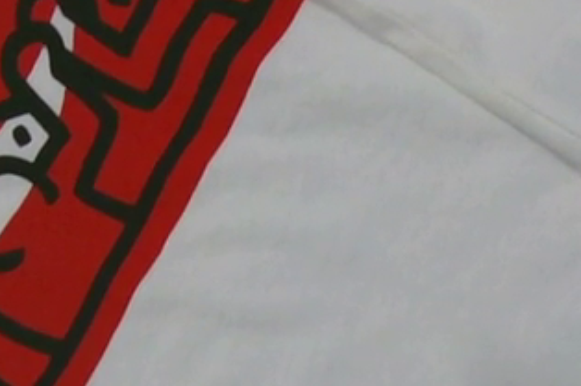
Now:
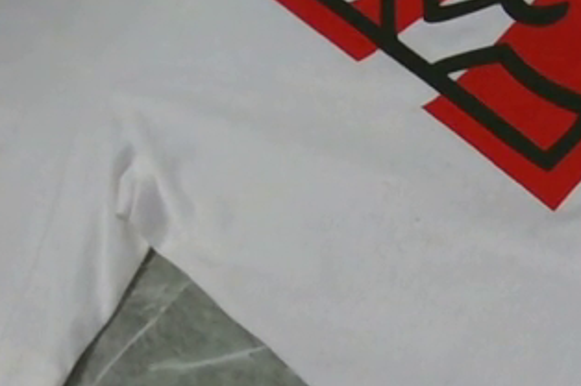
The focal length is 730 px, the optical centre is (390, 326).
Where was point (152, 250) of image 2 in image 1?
out of view
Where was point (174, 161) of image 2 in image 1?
out of view
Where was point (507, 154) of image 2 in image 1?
out of view
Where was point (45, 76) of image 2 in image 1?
out of view
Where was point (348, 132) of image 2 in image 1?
out of view
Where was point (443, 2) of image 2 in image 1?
out of view
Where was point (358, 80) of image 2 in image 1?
out of view
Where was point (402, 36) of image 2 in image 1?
out of view
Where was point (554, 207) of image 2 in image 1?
out of view
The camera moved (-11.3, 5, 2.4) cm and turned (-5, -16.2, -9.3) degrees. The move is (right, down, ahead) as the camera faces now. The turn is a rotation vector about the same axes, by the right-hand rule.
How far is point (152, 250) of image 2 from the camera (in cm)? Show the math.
Same point in image 1: out of view, so can't triangulate
Depth ~ 34.6 cm
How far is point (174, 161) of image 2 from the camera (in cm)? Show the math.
Same point in image 1: out of view, so can't triangulate
Depth ~ 33.2 cm
